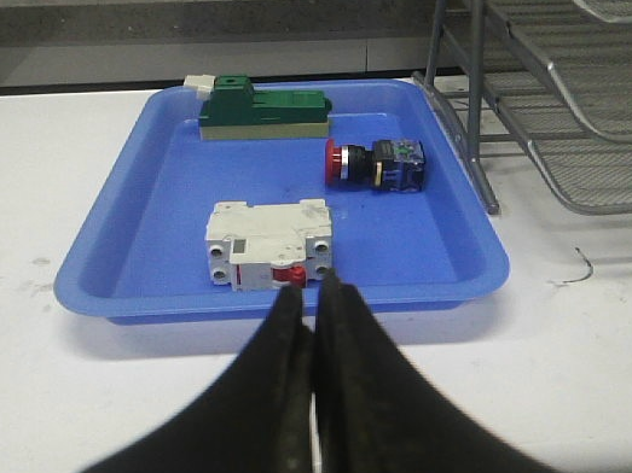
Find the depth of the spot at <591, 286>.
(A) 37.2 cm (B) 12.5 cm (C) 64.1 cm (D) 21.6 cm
A
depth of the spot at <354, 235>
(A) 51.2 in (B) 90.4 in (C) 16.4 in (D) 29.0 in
C
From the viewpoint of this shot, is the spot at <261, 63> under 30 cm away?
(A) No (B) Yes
A
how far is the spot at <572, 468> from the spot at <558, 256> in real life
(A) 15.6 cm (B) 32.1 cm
A
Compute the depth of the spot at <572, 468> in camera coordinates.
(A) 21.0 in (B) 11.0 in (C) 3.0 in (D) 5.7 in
B
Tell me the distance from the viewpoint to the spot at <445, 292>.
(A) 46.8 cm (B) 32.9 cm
B
